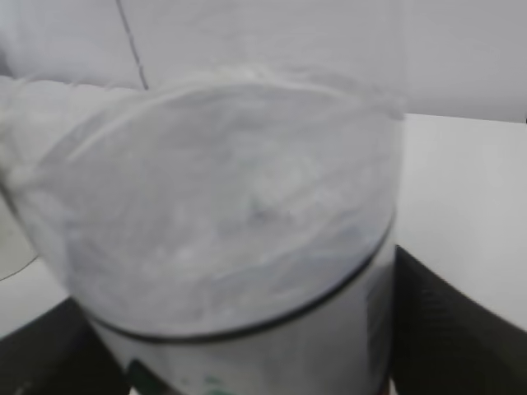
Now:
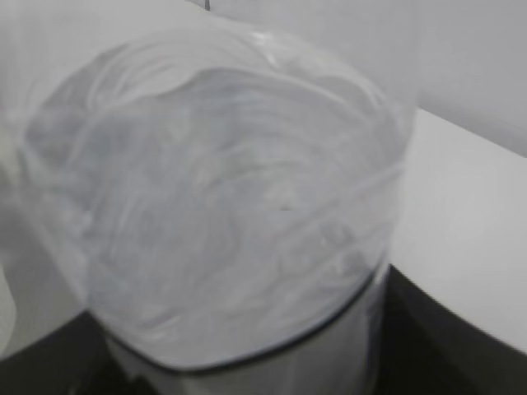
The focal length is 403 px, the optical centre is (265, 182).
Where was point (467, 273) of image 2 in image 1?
[438, 245]
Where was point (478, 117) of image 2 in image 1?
[414, 106]
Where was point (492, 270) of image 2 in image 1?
[463, 234]
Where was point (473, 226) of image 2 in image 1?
[433, 200]
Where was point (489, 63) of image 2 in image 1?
[403, 55]
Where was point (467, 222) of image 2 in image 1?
[427, 198]
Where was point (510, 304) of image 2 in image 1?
[489, 260]
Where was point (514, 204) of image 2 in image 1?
[468, 169]
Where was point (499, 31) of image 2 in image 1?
[399, 24]
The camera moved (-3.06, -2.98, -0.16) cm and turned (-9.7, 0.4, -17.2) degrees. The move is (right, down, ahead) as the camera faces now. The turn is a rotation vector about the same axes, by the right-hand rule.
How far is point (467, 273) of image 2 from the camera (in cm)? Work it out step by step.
Same point in image 1: (438, 245)
Lens distortion: small
Corrected for the turn = (438, 245) rotated by (9.7, -0.4, 17.2) degrees = (415, 224)
Parallax in x = 415 - 467 = -52 px
Pixels from centre = 415 - 265 = 150 px
Depth = (focal length × move right - pixels from centre × move ahead) / parallax = (403 × (-3.06) - 150 × (-0.16)) / (-52) = (-1233.18 - (-24)) / (-52) = -1209.18 / (-52) = 23.3 cm
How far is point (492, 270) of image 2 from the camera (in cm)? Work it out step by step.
Same point in image 1: (463, 234)
Lens distortion: small
Corrected for the turn = (463, 234) rotated by (9.7, -0.4, 17.2) degrees = (442, 221)
Parallax in x = 442 - 492 = -50 px
Pixels from centre = 442 - 265 = 177 px
Depth = (focal length × move right - pixels from centre × move ahead) / parallax = (403 × (-3.06) - 177 × (-0.16)) / (-50) = (-1233.18 - (-28.32)) / (-50) = -1204.86 / (-50) = 24.1 cm
